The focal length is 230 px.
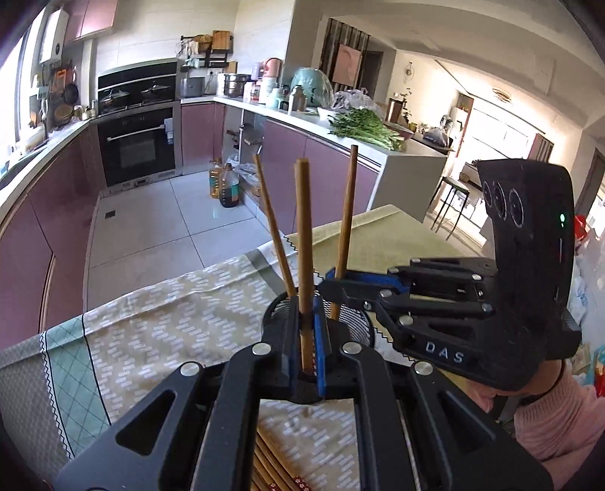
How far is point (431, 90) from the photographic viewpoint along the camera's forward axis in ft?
13.379

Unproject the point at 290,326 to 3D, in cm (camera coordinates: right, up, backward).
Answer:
(-0.6, -3.4, -9.2)

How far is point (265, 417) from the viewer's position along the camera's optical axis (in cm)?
17.9

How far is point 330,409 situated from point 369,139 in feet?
2.666

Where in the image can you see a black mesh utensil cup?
(357,325)

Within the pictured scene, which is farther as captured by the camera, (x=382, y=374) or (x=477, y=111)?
(x=477, y=111)

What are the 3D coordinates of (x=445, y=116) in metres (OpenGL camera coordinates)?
(3.802, 3.446, -4.752)

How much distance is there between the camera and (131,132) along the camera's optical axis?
1441 millimetres

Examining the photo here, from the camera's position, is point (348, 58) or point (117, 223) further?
point (348, 58)

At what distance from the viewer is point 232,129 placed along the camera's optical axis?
1.686m

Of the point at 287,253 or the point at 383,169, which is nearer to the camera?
the point at 287,253

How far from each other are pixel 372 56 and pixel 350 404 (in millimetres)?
4715

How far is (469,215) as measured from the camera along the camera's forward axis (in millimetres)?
3330

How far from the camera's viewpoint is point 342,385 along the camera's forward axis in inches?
2.58

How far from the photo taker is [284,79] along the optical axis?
4.687ft

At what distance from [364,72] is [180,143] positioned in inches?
132.60

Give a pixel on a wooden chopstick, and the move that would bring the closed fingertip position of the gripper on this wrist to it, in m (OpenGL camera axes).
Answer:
(303,234), offset (0.000, 0.039, 0.026)

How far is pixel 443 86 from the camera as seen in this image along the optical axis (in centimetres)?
421.2

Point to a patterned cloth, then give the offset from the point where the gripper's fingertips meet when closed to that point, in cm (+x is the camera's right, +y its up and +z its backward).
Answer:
(159,332), offset (-16.9, -6.8, -8.8)

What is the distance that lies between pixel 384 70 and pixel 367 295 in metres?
4.839
